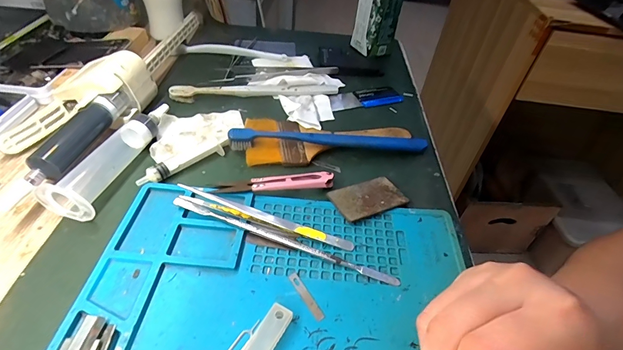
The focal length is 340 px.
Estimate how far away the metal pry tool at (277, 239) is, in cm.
24.7
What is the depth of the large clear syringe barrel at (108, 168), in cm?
28.8
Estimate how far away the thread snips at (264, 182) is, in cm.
28.5
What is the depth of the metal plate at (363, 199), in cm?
28.5
